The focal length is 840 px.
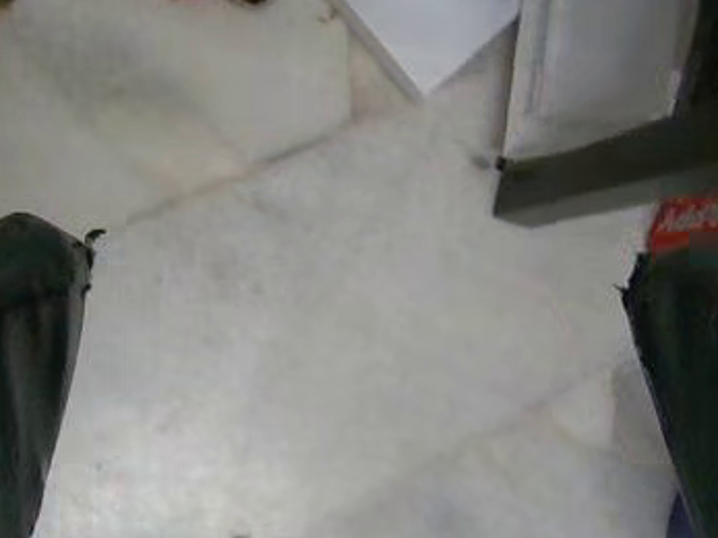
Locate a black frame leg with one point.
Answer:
[706, 131]

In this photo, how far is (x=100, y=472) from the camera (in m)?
0.63

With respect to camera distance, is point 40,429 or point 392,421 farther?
point 392,421

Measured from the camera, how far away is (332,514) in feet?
2.27

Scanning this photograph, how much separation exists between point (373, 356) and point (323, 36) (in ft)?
0.88

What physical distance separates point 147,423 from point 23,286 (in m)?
0.59

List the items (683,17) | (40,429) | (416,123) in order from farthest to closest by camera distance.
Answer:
1. (416,123)
2. (683,17)
3. (40,429)

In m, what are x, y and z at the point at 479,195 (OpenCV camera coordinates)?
(0.102, -0.064, 0.739)

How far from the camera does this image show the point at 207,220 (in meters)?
0.66

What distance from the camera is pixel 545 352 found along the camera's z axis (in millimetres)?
757

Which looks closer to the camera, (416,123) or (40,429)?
(40,429)

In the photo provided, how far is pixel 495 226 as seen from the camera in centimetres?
74.4

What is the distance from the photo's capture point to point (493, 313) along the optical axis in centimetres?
74.1

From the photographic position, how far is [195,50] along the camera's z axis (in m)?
0.66

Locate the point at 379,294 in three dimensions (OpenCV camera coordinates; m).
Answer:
(0.016, 0.021, 0.708)

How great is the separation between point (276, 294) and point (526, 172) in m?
0.23

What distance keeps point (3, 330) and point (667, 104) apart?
59.5cm

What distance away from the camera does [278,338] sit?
67.9 centimetres
